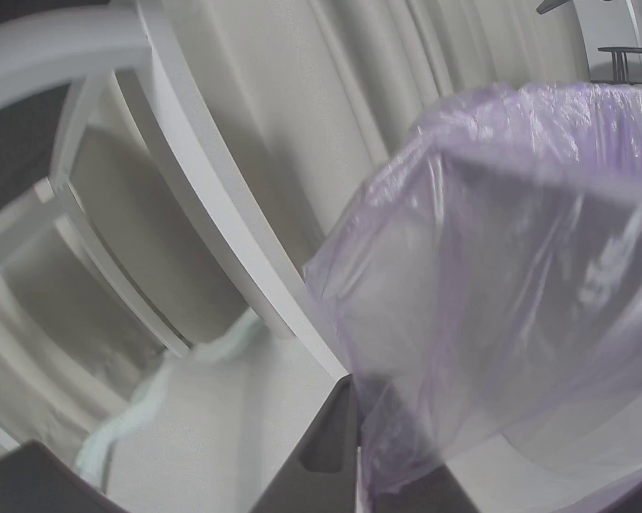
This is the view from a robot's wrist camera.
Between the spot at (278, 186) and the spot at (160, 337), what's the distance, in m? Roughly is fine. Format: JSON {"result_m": 0.38}
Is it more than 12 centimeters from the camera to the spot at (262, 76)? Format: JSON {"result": true}
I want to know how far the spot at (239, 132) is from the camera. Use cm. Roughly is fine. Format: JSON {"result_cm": 30}
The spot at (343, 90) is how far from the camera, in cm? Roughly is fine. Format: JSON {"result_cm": 28}
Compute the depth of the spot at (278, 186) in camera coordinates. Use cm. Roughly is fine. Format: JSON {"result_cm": 36}
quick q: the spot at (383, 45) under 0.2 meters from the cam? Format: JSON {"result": false}
